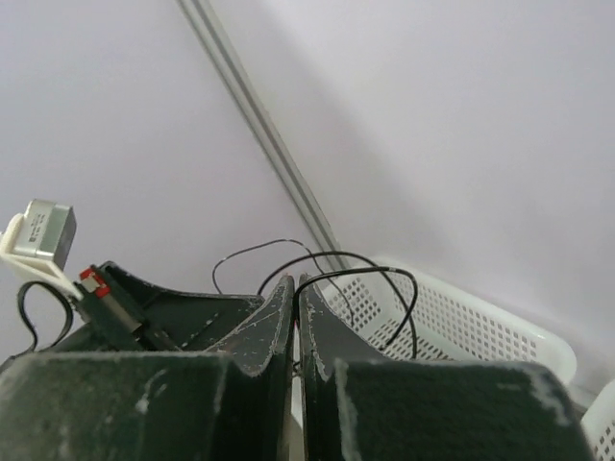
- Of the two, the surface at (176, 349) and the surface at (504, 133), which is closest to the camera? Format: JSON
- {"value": "surface at (176, 349)"}
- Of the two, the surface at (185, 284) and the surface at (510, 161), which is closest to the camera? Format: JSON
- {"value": "surface at (510, 161)"}
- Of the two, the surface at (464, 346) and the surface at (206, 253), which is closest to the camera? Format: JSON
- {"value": "surface at (464, 346)"}
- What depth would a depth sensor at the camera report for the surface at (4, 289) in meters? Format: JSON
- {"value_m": 0.484}
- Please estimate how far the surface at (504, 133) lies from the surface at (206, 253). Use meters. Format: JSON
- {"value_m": 0.467}
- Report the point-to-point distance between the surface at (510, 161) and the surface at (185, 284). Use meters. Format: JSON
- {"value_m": 0.496}
